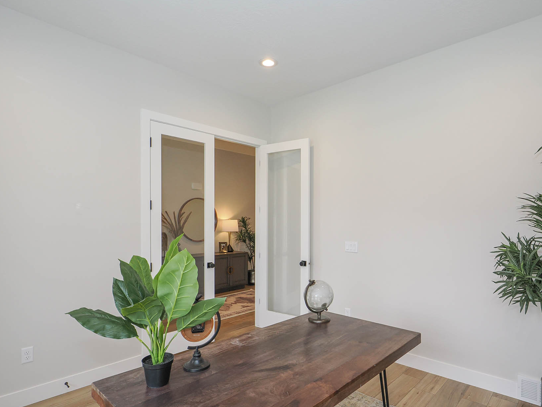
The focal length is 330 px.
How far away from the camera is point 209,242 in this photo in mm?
3481

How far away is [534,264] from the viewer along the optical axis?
6.24ft

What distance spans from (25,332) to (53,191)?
105 centimetres

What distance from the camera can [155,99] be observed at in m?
3.24

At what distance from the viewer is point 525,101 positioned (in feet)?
7.74

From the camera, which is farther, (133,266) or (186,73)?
(186,73)

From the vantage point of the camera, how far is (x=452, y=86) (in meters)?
2.75

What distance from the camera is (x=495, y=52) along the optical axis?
2519 mm

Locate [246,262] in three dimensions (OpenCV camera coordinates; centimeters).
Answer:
(-48, 123, 680)

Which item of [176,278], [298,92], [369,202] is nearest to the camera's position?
[176,278]

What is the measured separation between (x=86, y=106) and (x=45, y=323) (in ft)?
5.63

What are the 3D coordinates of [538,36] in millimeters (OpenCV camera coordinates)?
(1946, -1206, 2322)

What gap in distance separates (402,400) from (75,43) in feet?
12.3

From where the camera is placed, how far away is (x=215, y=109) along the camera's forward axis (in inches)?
146

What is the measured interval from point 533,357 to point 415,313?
89 centimetres

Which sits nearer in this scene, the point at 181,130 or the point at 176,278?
the point at 176,278

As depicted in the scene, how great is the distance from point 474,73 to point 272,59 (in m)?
1.72

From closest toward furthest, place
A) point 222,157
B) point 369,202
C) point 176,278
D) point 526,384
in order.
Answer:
point 176,278, point 526,384, point 369,202, point 222,157

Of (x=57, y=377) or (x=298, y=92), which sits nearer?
(x=57, y=377)

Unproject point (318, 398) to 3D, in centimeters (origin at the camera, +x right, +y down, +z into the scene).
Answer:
(18, 73, 118)

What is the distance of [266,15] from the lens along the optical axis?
2.46m

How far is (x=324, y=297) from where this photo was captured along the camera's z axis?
2.02 m

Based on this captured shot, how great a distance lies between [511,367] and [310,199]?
2376mm
